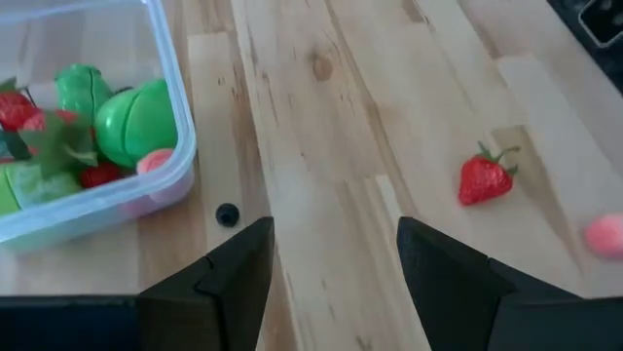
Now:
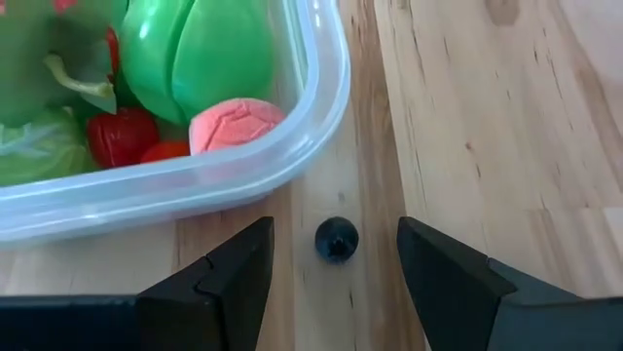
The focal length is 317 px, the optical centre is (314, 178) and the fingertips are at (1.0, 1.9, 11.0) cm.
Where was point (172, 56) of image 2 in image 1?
[124, 133]
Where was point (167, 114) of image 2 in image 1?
[124, 162]
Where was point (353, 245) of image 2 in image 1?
[236, 216]
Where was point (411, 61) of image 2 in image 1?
[269, 110]
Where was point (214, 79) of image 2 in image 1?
[147, 141]
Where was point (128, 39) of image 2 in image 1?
[101, 127]
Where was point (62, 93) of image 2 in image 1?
[69, 160]
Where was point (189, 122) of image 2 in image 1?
[136, 164]
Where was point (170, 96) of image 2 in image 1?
[125, 153]
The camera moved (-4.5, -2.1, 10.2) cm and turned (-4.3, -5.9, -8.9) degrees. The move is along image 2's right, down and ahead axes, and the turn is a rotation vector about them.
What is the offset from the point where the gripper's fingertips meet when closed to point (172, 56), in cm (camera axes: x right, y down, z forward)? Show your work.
In image 1: (124, 133)
Lens distortion: small
Corrected for the turn = (124, 133) rotated by (4.3, 5.9, 8.9) degrees = (174, 86)
Shift in y = 86 − 56 = 30 px
Pixels from centre = 86 − 178 = -92 px
Depth = (focal length × move down − pixels from centre × move ahead) ÷ shift = (317 × (-2.1) − (-92) × 10.2) ÷ 30 = (-665.7 − (-938.4)) ÷ 30 = 272.7 ÷ 30 = 9.1 cm
Right of the camera = (x − centre x) × depth ÷ focal length = (172 − 314) × 9.1 ÷ 317 = -4.1 cm
Down from the camera = (y − centre y) × depth ÷ focal length = (56 − 178) × 9.1 ÷ 317 = -3.5 cm
Offset = (right, down, depth) − fingertips = (-4.1, -3.5, 9.1) − (1.0, 1.9, 11.0) = (-5.1, -5.4, -1.9) cm
Is that point where the fingertips would close? no
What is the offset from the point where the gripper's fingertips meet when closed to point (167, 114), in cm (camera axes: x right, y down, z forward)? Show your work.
In image 1: (124, 162)
Lens distortion: small
Corrected for the turn = (124, 162) rotated by (4.3, 5.9, 8.9) degrees = (170, 114)
Shift in x = 170 − 167 = 3 px, too small to triangulate
Depth by eye ≈ 10.0 cm
Right of the camera = (x − centre x) × depth ÷ focal length = (167 − 314) × 10.0 ÷ 317 = -4.6 cm
Down from the camera = (y − centre y) × depth ÷ focal length = (114 − 178) × 10.0 ÷ 317 = -2.0 cm
Offset = (right, down, depth) − fingertips = (-4.6, -2.0, 10.0) − (1.0, 1.9, 11.0) = (-5.6, -3.9, -1.0) cm
Is that point where the fingertips would close? no
